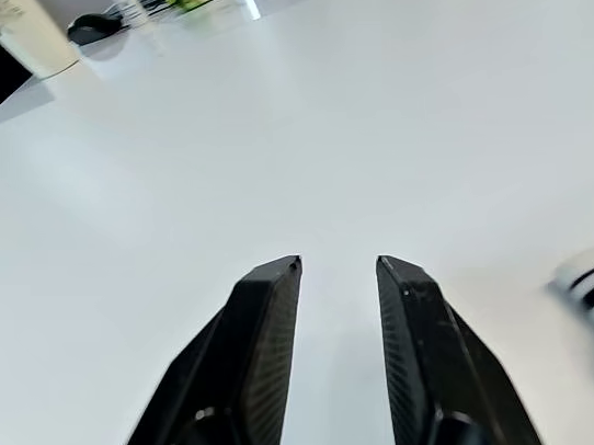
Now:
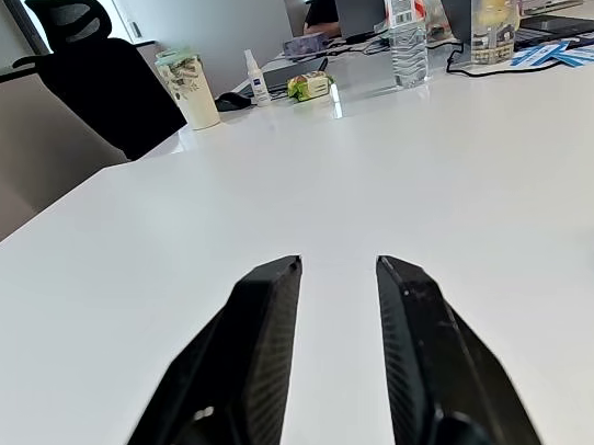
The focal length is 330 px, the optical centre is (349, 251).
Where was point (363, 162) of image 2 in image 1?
[288, 96]
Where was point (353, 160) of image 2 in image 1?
[271, 94]
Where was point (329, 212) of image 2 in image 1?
[238, 205]
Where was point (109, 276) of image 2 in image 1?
out of view
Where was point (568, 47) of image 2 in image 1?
out of view
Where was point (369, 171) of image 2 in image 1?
[301, 111]
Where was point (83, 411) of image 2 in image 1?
out of view
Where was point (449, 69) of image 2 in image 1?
out of view
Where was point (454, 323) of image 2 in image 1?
on the gripper
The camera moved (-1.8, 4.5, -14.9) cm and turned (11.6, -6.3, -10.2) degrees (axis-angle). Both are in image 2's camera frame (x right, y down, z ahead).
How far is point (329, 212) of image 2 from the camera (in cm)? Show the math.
In image 1: (238, 205)
Lens distortion: small
Without the rotation = (238, 205) rotated by (-11.6, 6.3, 10.2) degrees = (282, 257)
Parallax in x = 282 - 329 = -47 px
Pixels from centre = 282 - 349 = -67 px
Depth = (focal length * move right - pixels from centre * move ahead) / parallax = (330 * (-1.8) - (-67) * (-14.9)) / (-47) = (-594 - 998.3) / (-47) = -1592.3 / (-47) = 33.9 cm
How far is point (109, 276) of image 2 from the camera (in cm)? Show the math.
In image 1: out of view, so can't triangulate
Estimated depth ~ 33.5 cm
